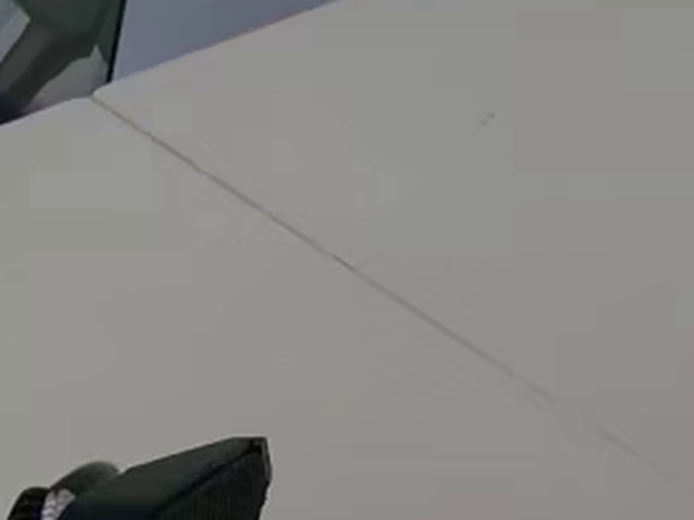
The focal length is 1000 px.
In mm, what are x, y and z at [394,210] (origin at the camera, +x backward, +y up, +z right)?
(-486, 23, 24)

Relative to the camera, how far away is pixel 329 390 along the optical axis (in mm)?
381

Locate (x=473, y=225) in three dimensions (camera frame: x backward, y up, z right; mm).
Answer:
(-463, 15, 59)

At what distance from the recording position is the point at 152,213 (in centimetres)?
52.4

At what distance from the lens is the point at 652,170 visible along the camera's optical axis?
47.6cm

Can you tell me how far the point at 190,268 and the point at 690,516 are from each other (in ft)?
0.856

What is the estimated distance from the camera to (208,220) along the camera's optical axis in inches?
19.97

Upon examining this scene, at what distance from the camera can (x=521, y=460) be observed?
1.087ft

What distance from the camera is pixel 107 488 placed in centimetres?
8.3

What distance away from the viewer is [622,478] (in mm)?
315

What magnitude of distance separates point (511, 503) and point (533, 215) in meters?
0.179

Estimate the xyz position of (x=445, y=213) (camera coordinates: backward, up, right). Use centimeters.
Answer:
(-47.6, 2.2, 4.7)

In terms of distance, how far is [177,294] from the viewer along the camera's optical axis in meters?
0.458

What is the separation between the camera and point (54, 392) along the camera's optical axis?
413mm
